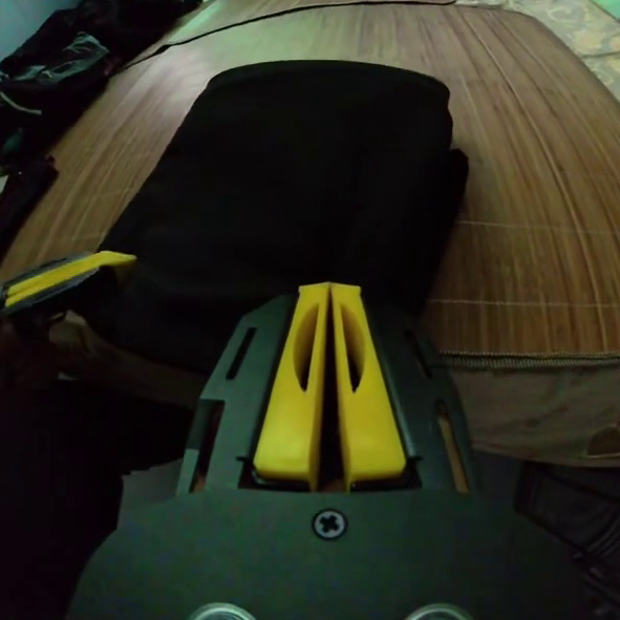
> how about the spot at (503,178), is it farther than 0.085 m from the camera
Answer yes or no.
Yes.
